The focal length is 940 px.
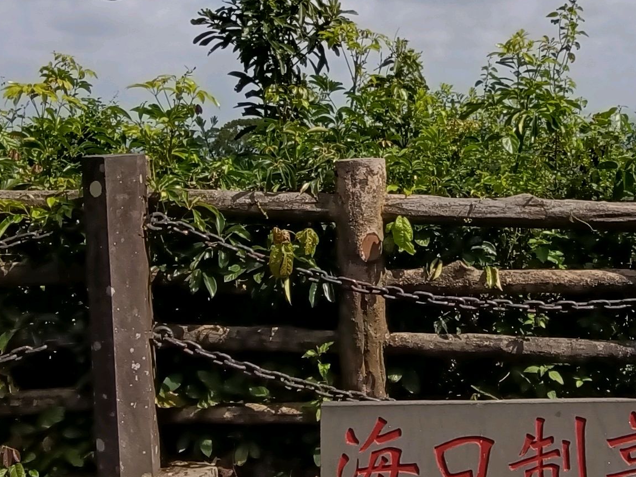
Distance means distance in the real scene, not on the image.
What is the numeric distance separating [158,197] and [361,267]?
79 cm

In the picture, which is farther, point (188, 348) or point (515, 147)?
point (515, 147)

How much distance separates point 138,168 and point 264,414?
1.05 m

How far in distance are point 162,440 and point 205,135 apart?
1.33 metres

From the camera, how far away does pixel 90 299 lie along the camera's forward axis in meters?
3.48

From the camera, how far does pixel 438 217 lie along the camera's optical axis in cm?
353

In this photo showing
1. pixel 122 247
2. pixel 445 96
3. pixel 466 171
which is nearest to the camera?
pixel 122 247

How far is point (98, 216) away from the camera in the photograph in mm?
3429

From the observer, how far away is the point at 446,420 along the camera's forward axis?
2908 millimetres

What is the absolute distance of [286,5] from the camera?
4.77m

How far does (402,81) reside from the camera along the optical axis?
4654 mm

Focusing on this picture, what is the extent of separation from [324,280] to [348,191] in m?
0.35

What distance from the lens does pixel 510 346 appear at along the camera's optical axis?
3.56 meters

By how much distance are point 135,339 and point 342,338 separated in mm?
758

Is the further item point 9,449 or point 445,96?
point 445,96

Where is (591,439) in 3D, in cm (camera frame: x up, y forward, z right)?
(-62, 284, 85)

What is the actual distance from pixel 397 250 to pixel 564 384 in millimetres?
850

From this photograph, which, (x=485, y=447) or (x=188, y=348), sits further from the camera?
(x=188, y=348)

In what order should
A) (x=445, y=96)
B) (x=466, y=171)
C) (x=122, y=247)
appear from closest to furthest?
(x=122, y=247) → (x=466, y=171) → (x=445, y=96)

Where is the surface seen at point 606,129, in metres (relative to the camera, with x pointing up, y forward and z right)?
(0.51, 4.26, 1.35)

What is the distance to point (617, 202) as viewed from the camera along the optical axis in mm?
3590

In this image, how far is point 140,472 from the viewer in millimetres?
3510

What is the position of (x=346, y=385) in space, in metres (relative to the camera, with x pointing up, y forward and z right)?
(-0.56, 3.61, 0.12)
